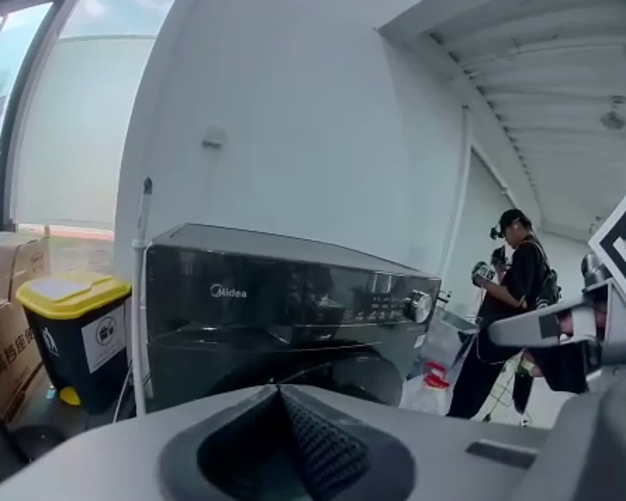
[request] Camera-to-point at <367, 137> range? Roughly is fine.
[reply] 121 centimeters
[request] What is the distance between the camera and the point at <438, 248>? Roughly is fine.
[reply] 177 centimeters
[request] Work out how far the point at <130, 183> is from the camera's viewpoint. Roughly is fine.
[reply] 68 centimeters
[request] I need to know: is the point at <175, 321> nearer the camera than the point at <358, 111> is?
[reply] Yes
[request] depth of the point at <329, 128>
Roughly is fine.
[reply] 109 centimeters
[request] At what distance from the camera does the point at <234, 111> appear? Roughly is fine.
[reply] 85 centimeters
